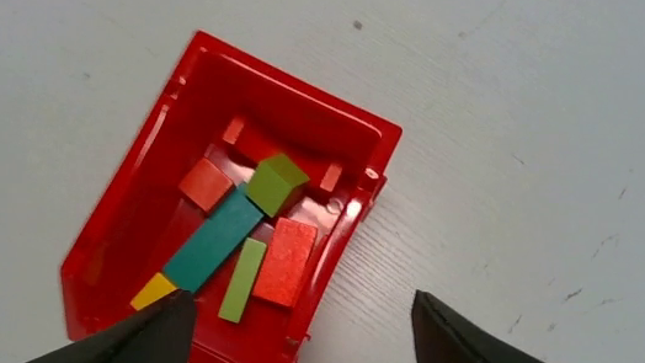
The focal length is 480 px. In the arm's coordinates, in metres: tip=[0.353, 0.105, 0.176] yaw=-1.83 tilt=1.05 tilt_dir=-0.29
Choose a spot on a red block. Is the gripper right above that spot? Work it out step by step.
Red block: at (291, 245)
Where the gripper would land: (301, 312)
Gap right in the image: about -0.007 m
Gap up in the image: about 0.041 m
Image right, in the arm's axes = (cos(yaw), sin(yaw)) = (cos(-1.83), sin(-1.83)) = (-0.256, -0.967)
Image up, in the arm's axes = (-sin(yaw), cos(yaw)) = (0.967, -0.256)
Move = gap right * image right + gap up * image up = -0.007 * (-0.256, -0.967) + 0.041 * (0.967, -0.256) = (0.041, -0.004) m
New position = tip + move = (0.353, 0.105) + (0.041, -0.004) = (0.394, 0.101) m
Length of the move = sqrt(0.041^2 + (-0.004)^2) = 0.041 m
Lined up (within 0.02 m)? 0.041 >= 0.02, so no
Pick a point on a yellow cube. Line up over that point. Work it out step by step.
Yellow cube: at (159, 284)
Where the gripper would land: (301, 312)
Gap right in the image: about -0.083 m
Gap up in the image: about 0.017 m
Image right, in the arm's axes = (cos(yaw), sin(yaw)) = (cos(-1.83), sin(-1.83)) = (-0.256, -0.967)
Image up, in the arm's axes = (-sin(yaw), cos(yaw)) = (0.967, -0.256)
Move = gap right * image right + gap up * image up = -0.083 * (-0.256, -0.967) + 0.017 * (0.967, -0.256) = (0.038, 0.076) m
New position = tip + move = (0.353, 0.105) + (0.038, 0.076) = (0.391, 0.181) m
Length of the move = sqrt(0.038^2 + 0.076^2) = 0.085 m
Lined up before the move (within 0.02 m)? 0.085 >= 0.02, so no
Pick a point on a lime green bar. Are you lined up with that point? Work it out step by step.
Lime green bar: at (252, 251)
Where the gripper would land: (301, 312)
Gap right in the image: about -0.029 m
Gap up in the image: about 0.037 m
Image right, in the arm's axes = (cos(yaw), sin(yaw)) = (cos(-1.83), sin(-1.83)) = (-0.256, -0.967)
Image up, in the arm's axes = (-sin(yaw), cos(yaw)) = (0.967, -0.256)
Move = gap right * image right + gap up * image up = -0.029 * (-0.256, -0.967) + 0.037 * (0.967, -0.256) = (0.043, 0.019) m
New position = tip + move = (0.353, 0.105) + (0.043, 0.019) = (0.396, 0.124) m
Length of the move = sqrt(0.043^2 + 0.019^2) = 0.047 m
Lined up (within 0.02 m)? 0.047 >= 0.02, so no
